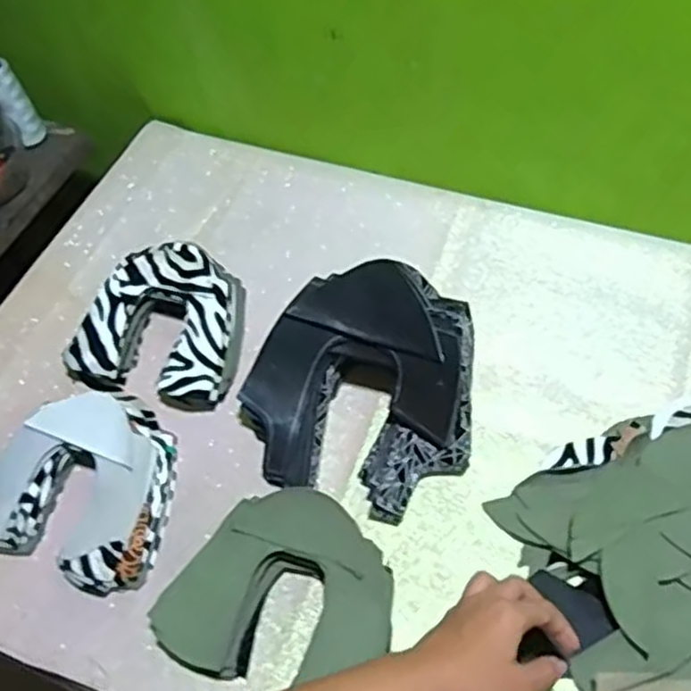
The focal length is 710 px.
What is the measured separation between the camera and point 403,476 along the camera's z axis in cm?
60.8

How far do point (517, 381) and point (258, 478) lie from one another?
259mm

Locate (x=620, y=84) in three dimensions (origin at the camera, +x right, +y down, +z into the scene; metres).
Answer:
(0.251, -0.239, 0.652)

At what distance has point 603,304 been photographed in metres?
0.721

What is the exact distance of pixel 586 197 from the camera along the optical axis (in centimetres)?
77.8

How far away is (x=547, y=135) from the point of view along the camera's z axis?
734mm

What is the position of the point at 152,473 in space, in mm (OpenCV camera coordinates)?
(-167, 110, 615)

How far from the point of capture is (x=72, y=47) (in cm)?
94.4

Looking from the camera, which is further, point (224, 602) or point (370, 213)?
point (370, 213)

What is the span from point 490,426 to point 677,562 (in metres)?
0.186

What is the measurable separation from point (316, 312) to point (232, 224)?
0.241 meters

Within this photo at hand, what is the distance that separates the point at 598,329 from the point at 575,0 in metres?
0.299

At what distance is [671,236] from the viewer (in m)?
0.753

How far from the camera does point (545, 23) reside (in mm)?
626

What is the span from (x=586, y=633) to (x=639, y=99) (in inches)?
18.44

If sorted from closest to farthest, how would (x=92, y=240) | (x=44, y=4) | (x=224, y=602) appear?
(x=224, y=602), (x=92, y=240), (x=44, y=4)

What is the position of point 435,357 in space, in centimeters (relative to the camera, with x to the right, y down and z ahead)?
(7.6, 1.0, 60.6)

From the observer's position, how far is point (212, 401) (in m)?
0.673

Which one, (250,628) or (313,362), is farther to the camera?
(313,362)

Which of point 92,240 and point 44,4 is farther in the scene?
point 44,4

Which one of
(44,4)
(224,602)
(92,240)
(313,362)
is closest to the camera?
(224,602)

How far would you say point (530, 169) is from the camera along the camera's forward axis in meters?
0.784

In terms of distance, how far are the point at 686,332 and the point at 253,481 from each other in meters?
0.440
